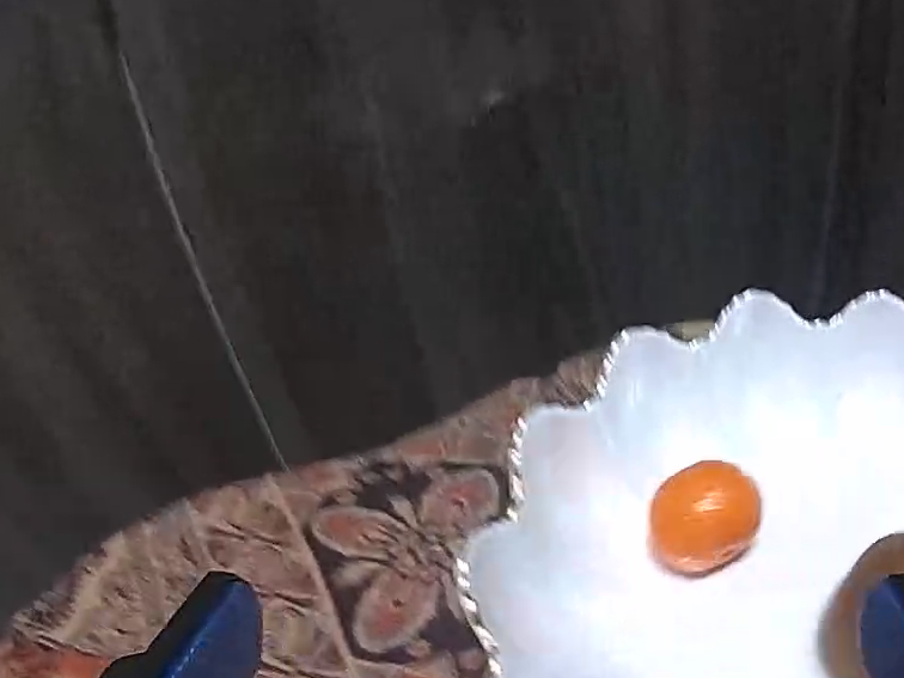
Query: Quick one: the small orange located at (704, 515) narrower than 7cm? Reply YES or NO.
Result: YES
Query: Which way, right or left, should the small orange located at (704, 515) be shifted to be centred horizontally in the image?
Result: left
